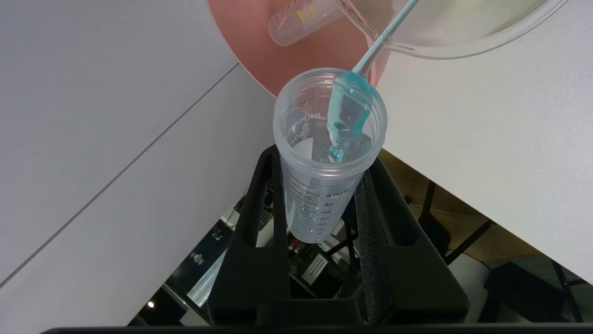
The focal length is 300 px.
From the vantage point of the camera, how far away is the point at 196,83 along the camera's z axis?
37.5 cm

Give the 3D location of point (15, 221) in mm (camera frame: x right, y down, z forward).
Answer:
(-262, 53, 279)

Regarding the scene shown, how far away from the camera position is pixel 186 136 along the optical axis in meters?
0.420

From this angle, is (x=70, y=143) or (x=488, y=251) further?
(x=488, y=251)

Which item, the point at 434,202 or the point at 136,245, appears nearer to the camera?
the point at 136,245

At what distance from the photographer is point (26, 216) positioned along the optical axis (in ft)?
0.936

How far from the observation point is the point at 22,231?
0.292m

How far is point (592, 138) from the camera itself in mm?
200

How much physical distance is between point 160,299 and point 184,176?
3475 mm

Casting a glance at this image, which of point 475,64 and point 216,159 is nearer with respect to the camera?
point 475,64

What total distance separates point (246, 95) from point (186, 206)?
0.732 ft

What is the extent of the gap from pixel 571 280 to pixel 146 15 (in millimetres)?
2447

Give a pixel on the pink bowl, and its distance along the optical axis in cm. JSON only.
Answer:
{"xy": [259, 51], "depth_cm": 26.8}

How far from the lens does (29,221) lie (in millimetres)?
291

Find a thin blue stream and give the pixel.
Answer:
(384, 37)

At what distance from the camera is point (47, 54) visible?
0.221m

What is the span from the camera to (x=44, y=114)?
0.801 ft

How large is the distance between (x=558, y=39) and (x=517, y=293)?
227.4cm

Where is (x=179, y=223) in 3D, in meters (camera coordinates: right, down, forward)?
(-0.210, 0.109, 0.551)
